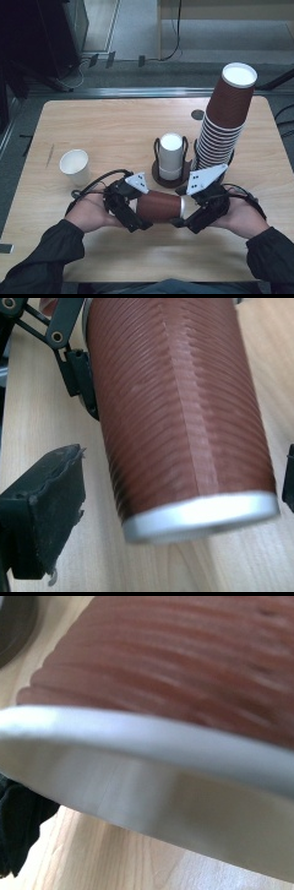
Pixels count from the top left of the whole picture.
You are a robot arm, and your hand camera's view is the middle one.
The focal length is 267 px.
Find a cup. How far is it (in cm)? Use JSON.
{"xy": [179, 421], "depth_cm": 8.5}
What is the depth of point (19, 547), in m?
0.07
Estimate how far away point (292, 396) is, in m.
0.23
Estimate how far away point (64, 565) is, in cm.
18.0
